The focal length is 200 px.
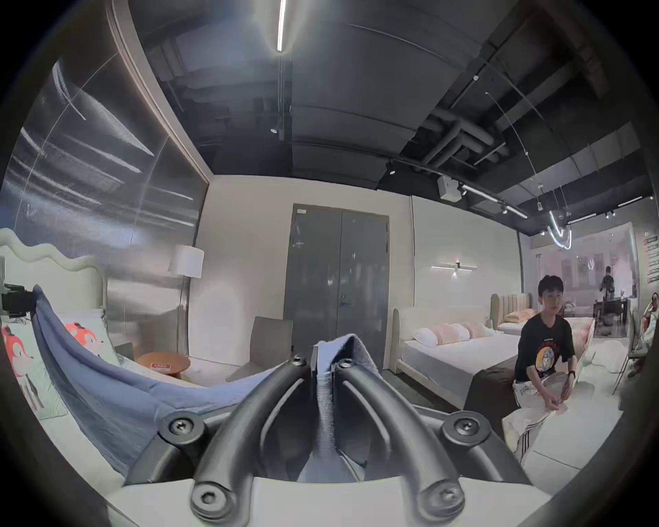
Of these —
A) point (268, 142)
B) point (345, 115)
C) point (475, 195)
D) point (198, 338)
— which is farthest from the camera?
point (475, 195)

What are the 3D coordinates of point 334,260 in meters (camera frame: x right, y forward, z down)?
(0.063, 2.648, -0.051)

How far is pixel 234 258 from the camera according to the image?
2.421 metres

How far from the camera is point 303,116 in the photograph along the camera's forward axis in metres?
1.581

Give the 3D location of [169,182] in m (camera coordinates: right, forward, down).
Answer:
(-1.778, 1.555, -0.909)

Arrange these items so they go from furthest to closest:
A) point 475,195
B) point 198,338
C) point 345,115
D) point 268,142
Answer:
point 475,195, point 268,142, point 198,338, point 345,115

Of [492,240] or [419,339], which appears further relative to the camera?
[492,240]

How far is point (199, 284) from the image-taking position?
7.468 feet

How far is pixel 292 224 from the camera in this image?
2627mm

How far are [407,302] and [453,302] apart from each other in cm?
92.7

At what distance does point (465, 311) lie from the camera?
8.749 feet

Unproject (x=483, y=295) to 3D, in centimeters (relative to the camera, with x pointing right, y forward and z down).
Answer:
(297.0, 296.6, 59.5)

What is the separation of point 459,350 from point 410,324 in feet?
2.598

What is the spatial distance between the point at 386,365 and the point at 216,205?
3442 millimetres

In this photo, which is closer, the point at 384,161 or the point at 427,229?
the point at 384,161

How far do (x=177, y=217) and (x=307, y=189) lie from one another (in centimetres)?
183.2

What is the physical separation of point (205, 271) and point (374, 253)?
2.388m

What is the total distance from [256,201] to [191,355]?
7.944ft

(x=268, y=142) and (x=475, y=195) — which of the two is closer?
(x=268, y=142)

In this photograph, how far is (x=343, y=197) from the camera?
2.800 metres

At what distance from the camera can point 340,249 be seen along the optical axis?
2683mm

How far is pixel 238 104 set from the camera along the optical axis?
208.4 centimetres

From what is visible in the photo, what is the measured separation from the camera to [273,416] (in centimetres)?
5.4
